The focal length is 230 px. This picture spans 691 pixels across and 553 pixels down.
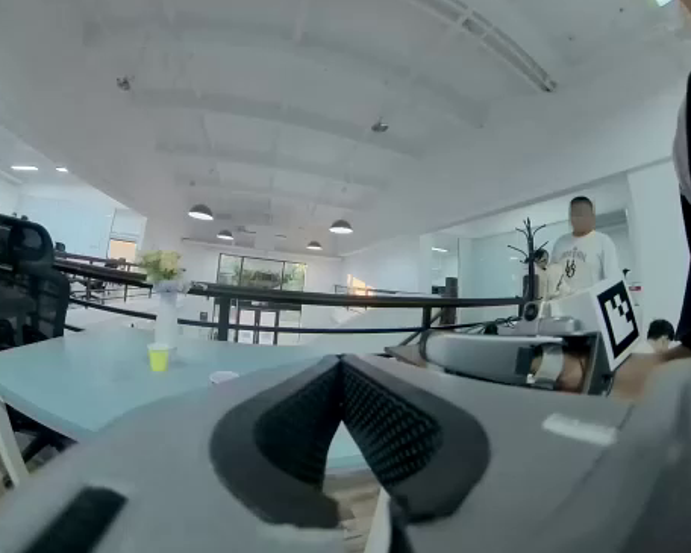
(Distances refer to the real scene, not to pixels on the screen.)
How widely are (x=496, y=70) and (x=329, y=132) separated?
2609 millimetres

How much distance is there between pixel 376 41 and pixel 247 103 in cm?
218.5

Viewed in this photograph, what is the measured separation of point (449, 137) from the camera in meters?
3.319

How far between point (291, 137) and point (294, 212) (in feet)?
7.889

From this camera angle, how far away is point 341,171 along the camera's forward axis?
15.558 feet

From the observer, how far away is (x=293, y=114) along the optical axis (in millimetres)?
3046

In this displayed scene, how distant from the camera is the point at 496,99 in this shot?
2297 millimetres

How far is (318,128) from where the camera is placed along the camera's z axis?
324.1 centimetres

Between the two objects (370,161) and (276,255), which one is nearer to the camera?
(370,161)

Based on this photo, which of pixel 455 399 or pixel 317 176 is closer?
pixel 455 399

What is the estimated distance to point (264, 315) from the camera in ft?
24.906

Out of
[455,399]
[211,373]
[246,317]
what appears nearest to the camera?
[455,399]

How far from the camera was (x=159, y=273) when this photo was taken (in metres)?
0.718

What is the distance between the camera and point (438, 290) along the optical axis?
473.4 centimetres

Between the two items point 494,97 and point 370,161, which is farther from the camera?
point 370,161

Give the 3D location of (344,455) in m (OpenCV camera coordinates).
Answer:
(0.002, 0.357, 0.403)

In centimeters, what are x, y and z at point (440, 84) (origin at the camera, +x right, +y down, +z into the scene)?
(127.2, -244.2, 223.6)

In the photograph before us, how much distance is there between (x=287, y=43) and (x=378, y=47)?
1.048m

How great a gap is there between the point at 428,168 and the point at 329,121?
2.042m

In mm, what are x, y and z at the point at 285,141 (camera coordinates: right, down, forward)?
(-1125, -2538, 3767)

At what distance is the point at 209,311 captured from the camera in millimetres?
6991

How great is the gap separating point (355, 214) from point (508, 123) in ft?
13.797

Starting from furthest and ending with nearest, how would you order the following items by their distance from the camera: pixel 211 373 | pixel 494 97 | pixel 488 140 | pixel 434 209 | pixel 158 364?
pixel 434 209
pixel 488 140
pixel 494 97
pixel 211 373
pixel 158 364
